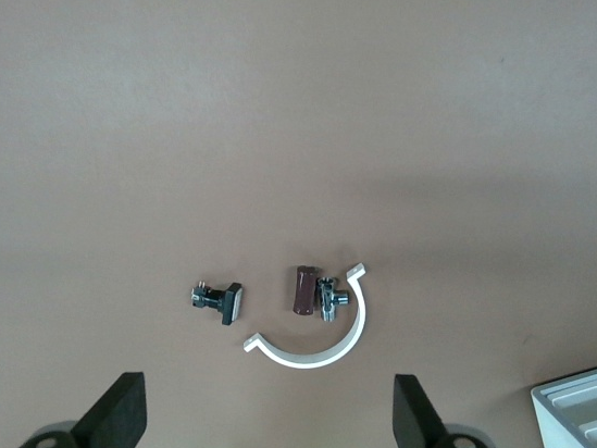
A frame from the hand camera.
Estimate the distance from the camera to the spot at pixel column 69, row 291. Measure in inches.
22.6 inches
what depth is the spot at pixel column 100, row 250 at
Measure in inches.
22.1 inches
Find the depth of the spot at pixel column 496, row 219. Measure in inches.
22.0 inches
Would the spot at pixel column 199, row 422 be more than 17 inches from the camera in this shot?
yes
Tell me the distance from the viewpoint to the spot at pixel column 85, row 237. Measure in inches.
21.9 inches
